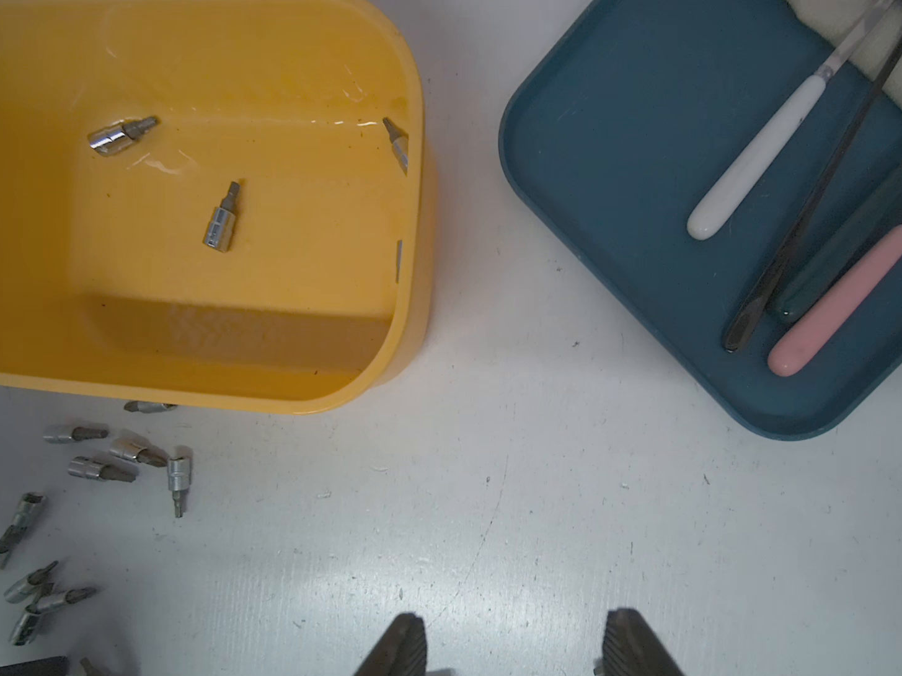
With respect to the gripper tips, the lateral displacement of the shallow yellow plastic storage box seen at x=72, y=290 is 0.25 metres to the left.
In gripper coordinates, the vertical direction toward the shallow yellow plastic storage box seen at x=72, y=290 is up.
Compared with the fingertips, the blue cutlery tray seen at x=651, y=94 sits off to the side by 0.09 metres to the right.
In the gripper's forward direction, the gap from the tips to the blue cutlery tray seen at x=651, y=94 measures 0.20 metres.
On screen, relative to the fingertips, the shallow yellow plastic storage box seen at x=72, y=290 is higher.
